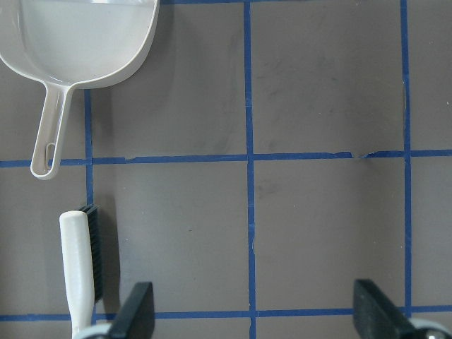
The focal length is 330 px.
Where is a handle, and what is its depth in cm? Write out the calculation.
Position in the image: (58, 95)
Edge pixels: (42, 178), (59, 84)
Size in the image = √((59 − 42)² + (178 − 84)²) = 96 px
Actual size ≈ 12.6 cm
Depth = focal length × actual size / size in the image = 330 × 12.6 / 96 = 43.3 cm
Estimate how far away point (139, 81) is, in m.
0.49
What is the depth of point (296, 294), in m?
0.50
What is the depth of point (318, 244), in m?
0.50
